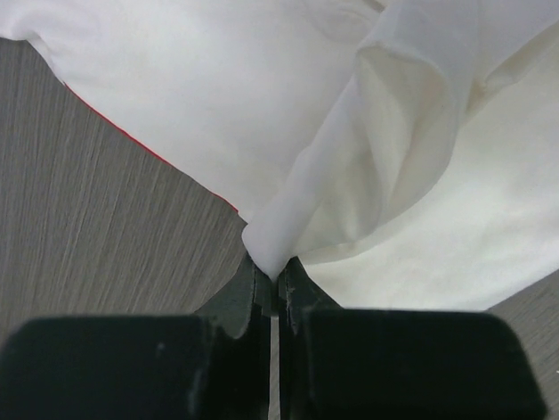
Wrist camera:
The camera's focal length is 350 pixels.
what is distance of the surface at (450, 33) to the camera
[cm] 15.8cm
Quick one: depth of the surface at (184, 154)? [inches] 8.8in
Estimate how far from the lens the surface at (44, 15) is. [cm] 21.8cm
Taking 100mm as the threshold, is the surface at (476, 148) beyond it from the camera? yep
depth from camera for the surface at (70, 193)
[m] 0.266m
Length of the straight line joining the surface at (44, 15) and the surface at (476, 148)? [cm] 26.5cm
